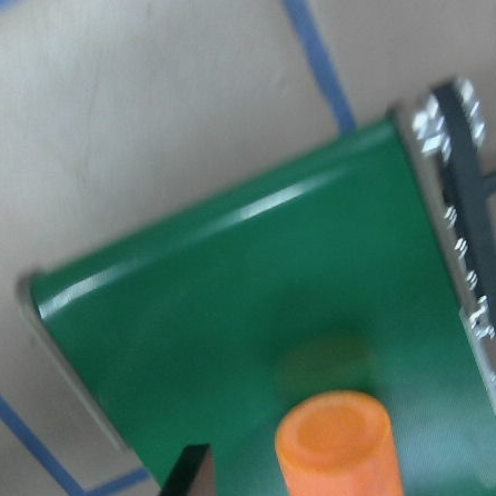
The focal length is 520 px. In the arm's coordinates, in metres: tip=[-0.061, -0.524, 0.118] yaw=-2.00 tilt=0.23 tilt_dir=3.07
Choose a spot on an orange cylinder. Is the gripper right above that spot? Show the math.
Orange cylinder: pixel (336, 453)
Spot straight below the gripper: (345, 367)
Offset right in the picture ≈ -0.006 m
Offset up in the picture ≈ -0.020 m
Picture right, in the arm's axes = (cos(yaw), sin(yaw)) = (cos(-2.00), sin(-2.00)) = (-0.416, -0.909)
Picture up, in the arm's axes = (-sin(yaw), cos(yaw)) = (0.909, -0.416)
Move = offset right × picture right + offset up × picture up = -0.006 × (-0.416, -0.909) + (-0.020) × (0.909, -0.416) = (-0.016, 0.014) m
Goal = tip + move = (-0.061, -0.524) + (-0.016, 0.014) = (-0.077, -0.510) m
Length of the move = √((-0.016)² + 0.014²) = 0.021 m
Lined up (within 0.02 m)? 0.021 ≥ 0.02, so no
